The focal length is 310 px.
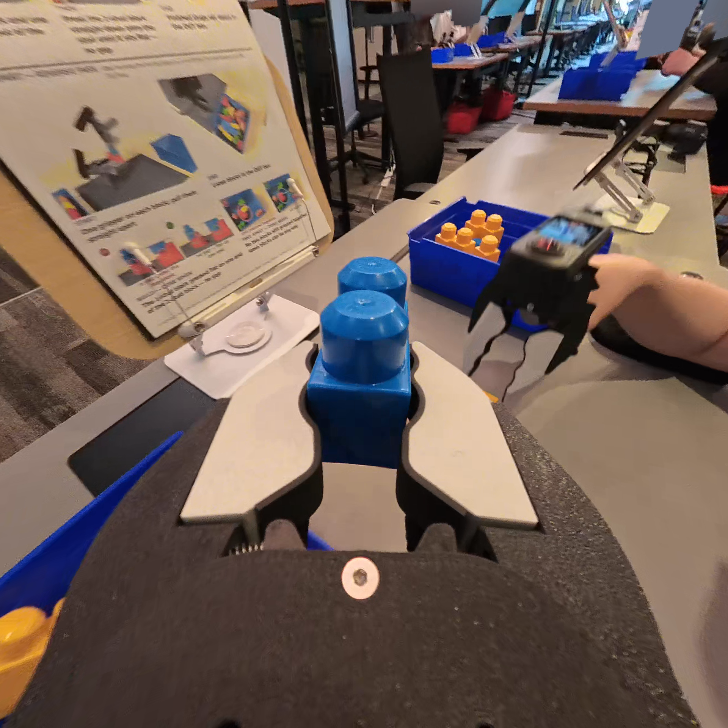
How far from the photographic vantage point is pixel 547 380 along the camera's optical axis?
0.44 meters

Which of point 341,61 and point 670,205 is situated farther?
point 670,205

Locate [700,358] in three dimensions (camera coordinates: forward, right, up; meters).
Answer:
(0.410, 0.452, 0.007)

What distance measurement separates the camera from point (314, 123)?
2.26m

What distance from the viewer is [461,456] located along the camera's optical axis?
2.98 inches

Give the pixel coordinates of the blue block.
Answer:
(360, 397)

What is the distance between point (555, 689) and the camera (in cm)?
3.9

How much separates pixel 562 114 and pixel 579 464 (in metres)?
1.96

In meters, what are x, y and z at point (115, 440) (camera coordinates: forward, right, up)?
(0.394, -0.321, -0.099)

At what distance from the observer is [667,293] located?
1.145 feet

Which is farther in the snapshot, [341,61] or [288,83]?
[288,83]

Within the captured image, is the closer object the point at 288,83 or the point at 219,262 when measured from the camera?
the point at 219,262

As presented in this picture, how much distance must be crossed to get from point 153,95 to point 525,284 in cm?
37.0

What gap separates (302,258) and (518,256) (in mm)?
283

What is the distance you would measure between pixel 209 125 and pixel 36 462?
0.45 m

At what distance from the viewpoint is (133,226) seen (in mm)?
286

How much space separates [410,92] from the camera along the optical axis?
1.26 metres

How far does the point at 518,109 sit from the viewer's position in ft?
15.97
